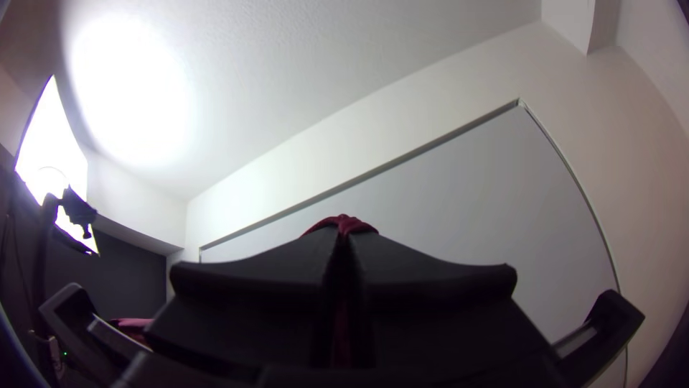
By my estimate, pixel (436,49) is 104.4 centimeters from the camera.
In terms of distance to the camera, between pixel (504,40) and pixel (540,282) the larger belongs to pixel (504,40).
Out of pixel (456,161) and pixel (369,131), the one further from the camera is pixel (369,131).
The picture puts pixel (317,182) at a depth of 109.5 centimeters.
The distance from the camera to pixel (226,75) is 94.0 centimeters.
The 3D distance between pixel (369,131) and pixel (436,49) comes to 53.0 centimeters.
